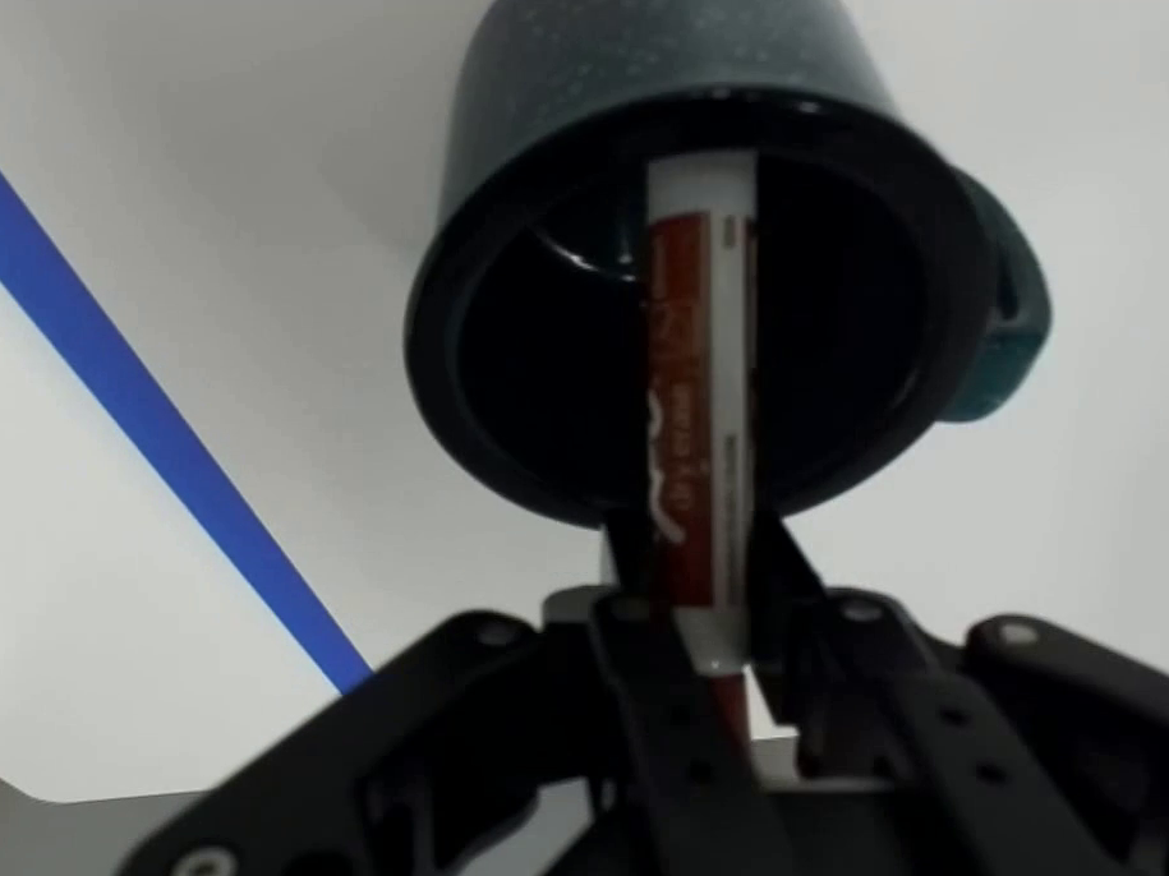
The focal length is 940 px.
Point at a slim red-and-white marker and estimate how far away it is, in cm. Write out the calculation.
Pixel: (699, 385)
Edge pixels: (648, 414), (750, 415)
Apparent size = √((750 − 648)² + (415 − 414)²) = 102 px
True size ≈ 1.7 cm
Distance = focal length × true size ÷ apparent size = 940 × 1.7 ÷ 102 = 15.7 cm
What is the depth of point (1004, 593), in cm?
37.2
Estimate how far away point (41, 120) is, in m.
0.233
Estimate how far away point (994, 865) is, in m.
0.075
